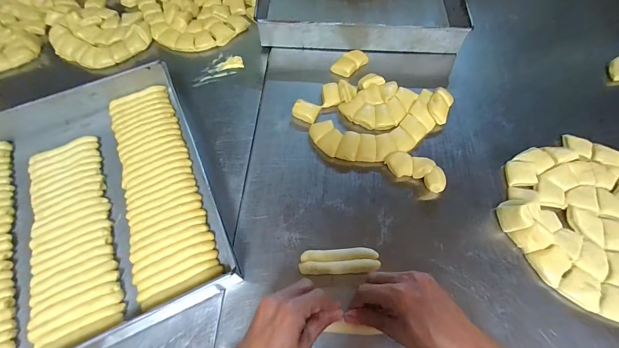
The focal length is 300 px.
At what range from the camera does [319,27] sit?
569 millimetres

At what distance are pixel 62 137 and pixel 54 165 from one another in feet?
0.26

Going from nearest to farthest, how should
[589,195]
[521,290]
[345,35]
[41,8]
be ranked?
[521,290] → [589,195] → [345,35] → [41,8]

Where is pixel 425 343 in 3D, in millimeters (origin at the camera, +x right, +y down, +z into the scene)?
(109, 159, 279)

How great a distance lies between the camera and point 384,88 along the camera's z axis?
0.53m

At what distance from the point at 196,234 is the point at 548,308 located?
0.47 metres

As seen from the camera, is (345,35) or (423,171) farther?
(345,35)

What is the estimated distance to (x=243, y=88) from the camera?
1.853ft

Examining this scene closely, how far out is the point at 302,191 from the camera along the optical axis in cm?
45.2

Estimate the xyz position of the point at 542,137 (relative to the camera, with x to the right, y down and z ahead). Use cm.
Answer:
(40.5, -6.3, 51.6)

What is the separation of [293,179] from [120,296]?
276mm

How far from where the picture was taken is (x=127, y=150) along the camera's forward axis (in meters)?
0.49

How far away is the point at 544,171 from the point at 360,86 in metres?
0.32

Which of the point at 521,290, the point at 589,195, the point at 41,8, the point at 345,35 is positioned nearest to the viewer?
the point at 521,290

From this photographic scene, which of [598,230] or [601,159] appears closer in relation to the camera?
[598,230]

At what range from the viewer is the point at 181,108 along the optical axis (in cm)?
53.5

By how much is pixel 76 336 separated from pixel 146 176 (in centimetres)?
21.9

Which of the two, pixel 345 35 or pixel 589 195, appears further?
pixel 345 35

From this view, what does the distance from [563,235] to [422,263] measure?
197 millimetres

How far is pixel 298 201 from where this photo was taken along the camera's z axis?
443mm

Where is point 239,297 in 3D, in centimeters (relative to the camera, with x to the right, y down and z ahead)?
(-9.2, 16.2, 38.9)

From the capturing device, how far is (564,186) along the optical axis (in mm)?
446

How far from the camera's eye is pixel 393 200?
0.45m
